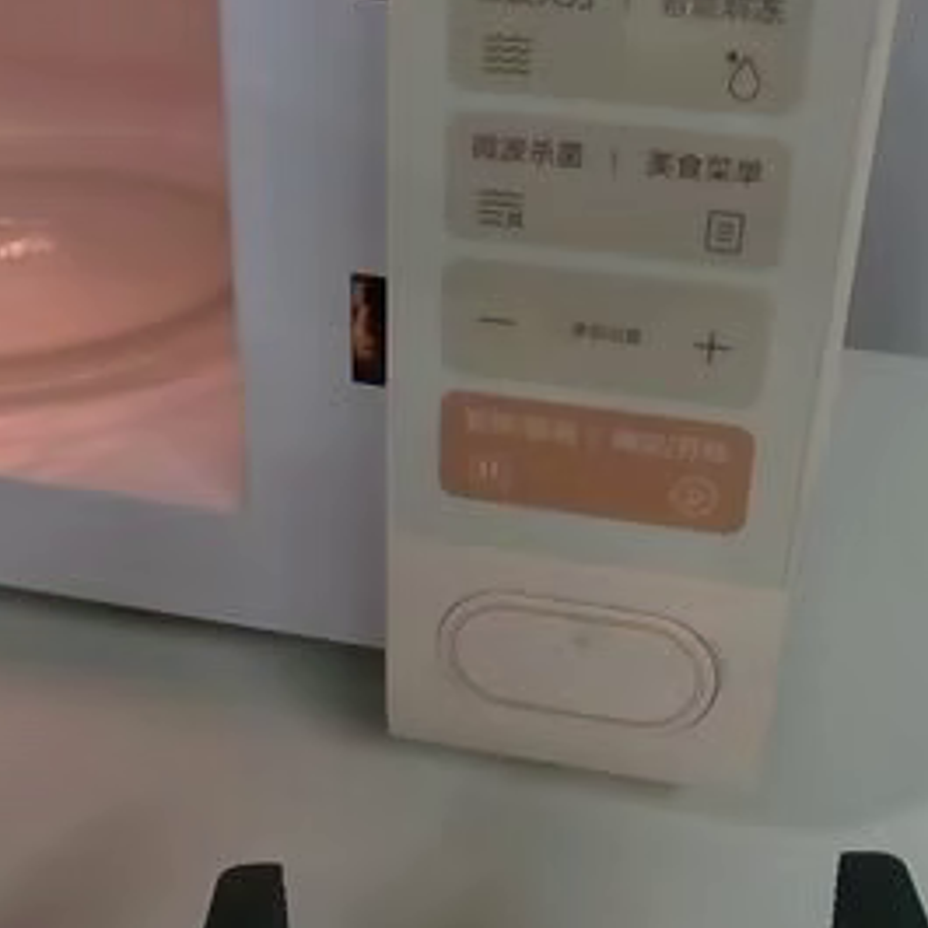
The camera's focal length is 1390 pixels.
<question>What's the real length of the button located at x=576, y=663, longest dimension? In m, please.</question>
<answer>I'd guess 0.057 m.</answer>
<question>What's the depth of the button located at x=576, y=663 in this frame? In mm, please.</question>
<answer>The button located at x=576, y=663 sits about 281 mm away.</answer>
